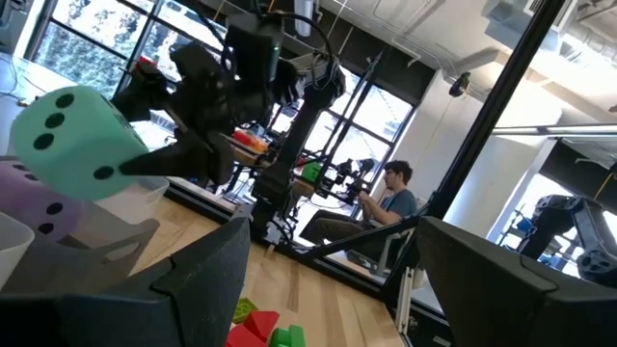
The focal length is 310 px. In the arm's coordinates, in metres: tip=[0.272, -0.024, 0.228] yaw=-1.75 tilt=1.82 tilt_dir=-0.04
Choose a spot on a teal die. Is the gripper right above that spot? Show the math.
Teal die: pixel (75, 139)
Spot straight below the gripper: below the image
Offset right in the image: about -0.207 m
Offset up in the image: about 0.156 m
Image right, in the arm's axes = (cos(yaw), sin(yaw)) = (cos(-1.75), sin(-1.75)) = (-0.178, -0.984)
Image up, in the arm's axes = (-sin(yaw), cos(yaw)) = (0.984, -0.178)
Move = offset right * image right + offset up * image up = -0.207 * (-0.178, -0.984) + 0.156 * (0.984, -0.178) = (0.190, 0.176) m
New position = tip + move = (0.272, -0.024) + (0.190, 0.176) = (0.462, 0.152) m
Distance to move = sqrt(0.190^2 + 0.176^2) = 0.259 m
Lined up (within 0.02 m)? 0.259 >= 0.02, so no
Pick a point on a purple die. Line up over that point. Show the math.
Purple die: pixel (33, 203)
Spot straight below the gripper: below the image
Offset right in the image: about -0.265 m
Offset up in the image: about 0.222 m
Image right, in the arm's axes = (cos(yaw), sin(yaw)) = (cos(-1.75), sin(-1.75)) = (-0.178, -0.984)
Image up, in the arm's axes = (-sin(yaw), cos(yaw)) = (0.984, -0.178)
Move = offset right * image right + offset up * image up = -0.265 * (-0.178, -0.984) + 0.222 * (0.984, -0.178) = (0.266, 0.221) m
New position = tip + move = (0.272, -0.024) + (0.266, 0.221) = (0.538, 0.197) m
Distance to move = sqrt(0.266^2 + 0.221^2) = 0.346 m
Lined up before the move (within 0.02 m)? 0.346 >= 0.02, so no
